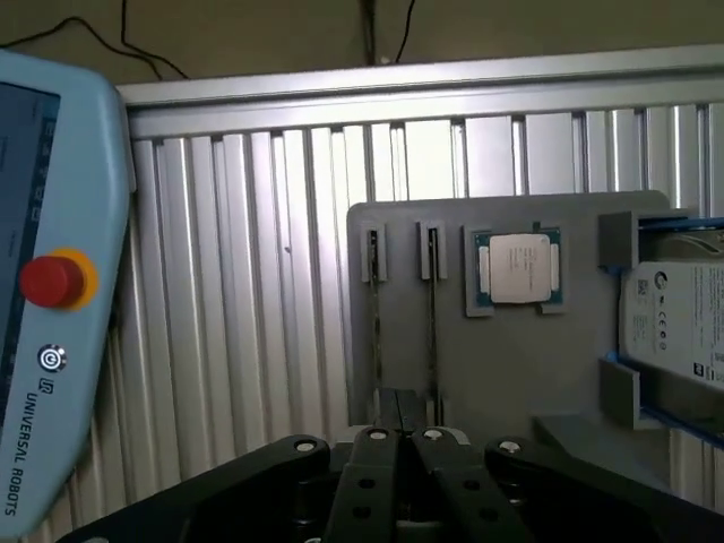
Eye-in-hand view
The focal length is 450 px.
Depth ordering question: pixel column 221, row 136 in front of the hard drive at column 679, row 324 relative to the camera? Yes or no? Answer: No
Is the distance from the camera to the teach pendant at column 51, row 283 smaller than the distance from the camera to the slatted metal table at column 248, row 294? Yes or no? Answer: Yes
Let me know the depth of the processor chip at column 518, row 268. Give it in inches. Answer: ~10.8 in
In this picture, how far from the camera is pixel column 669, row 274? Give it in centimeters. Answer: ~23.4 cm
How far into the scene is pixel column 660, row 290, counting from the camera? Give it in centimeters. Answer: ~24.1 cm
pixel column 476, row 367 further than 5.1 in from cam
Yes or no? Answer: Yes
